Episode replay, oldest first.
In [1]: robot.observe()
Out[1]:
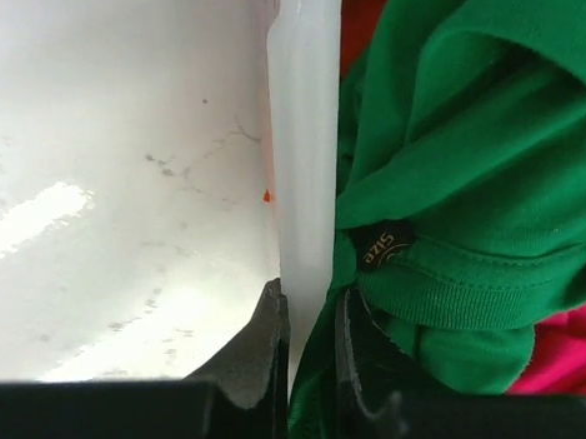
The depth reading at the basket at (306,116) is 11 cm.
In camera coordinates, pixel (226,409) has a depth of 4 cm.
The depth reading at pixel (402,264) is 14 cm.
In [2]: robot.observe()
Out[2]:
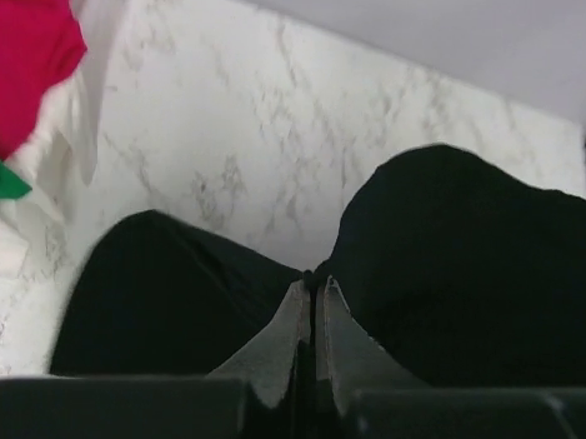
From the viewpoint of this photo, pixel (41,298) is 48 cm away.
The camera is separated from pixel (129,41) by 57 cm.
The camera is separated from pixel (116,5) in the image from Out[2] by 58 cm.
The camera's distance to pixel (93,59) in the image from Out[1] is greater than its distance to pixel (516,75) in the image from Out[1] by 6 cm.
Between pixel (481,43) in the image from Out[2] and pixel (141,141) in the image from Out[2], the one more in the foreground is pixel (141,141) in the image from Out[2].
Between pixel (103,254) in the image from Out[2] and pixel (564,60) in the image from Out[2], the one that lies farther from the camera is pixel (564,60) in the image from Out[2].
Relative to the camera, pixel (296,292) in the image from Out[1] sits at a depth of 13 cm.
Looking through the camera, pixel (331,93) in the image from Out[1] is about 11 cm away.
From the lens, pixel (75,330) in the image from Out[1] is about 23 cm away.
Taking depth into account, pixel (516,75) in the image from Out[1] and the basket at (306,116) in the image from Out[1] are 6 cm apart.
